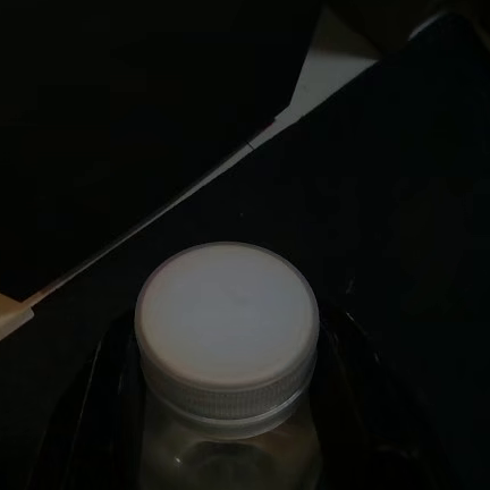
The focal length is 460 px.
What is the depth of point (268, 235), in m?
0.654
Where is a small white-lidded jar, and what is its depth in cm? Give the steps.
Pixel: (226, 313)
Endpoints: (144, 374), (312, 372)
Size in pixels = sqrt((312 - 144)^2 + (374 - 372)^2) = 168 px
True size: about 3.0 cm
Distance = focal length * true size / size in pixels = 460 * 3.0 / 168 = 8.2 cm
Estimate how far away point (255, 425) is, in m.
0.081
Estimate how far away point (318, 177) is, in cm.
67.8
